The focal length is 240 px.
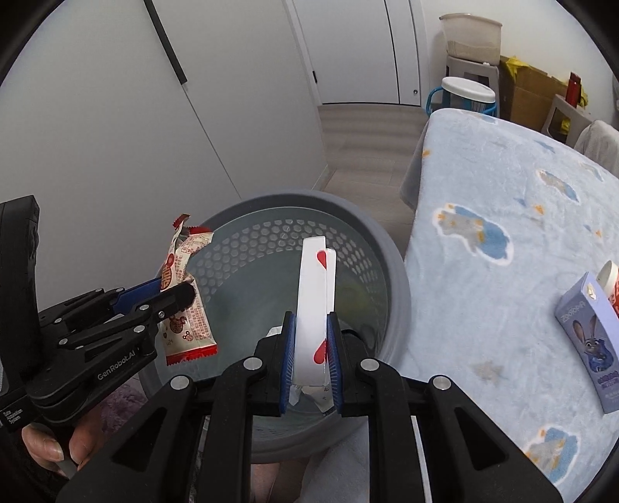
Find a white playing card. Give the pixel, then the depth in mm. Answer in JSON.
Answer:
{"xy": [313, 298], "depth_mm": 126}

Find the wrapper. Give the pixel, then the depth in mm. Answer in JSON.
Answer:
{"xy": [194, 329], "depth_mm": 159}

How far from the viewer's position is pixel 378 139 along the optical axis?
1.147 metres

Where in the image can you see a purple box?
[588,341]

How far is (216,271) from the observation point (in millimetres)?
298

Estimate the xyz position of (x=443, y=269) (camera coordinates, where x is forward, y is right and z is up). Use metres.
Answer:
(0.175, 0.111, -0.009)

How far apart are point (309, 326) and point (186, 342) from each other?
10.5cm

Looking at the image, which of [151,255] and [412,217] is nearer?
[151,255]

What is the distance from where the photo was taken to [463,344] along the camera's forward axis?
137mm

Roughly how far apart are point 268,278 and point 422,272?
0.754ft

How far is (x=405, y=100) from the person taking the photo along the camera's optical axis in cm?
131.8

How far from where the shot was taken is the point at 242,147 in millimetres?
528

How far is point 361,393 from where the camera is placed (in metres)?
0.066

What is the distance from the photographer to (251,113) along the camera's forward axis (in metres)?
0.515

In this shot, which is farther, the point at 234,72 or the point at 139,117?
the point at 234,72

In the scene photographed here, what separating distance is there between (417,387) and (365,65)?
72.03 inches

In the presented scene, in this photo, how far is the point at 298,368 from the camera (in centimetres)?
10.8

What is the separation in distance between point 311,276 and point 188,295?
0.097 meters

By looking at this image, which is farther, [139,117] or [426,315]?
[139,117]

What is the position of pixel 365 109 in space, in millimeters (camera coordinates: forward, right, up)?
(1437, 397, 1082)
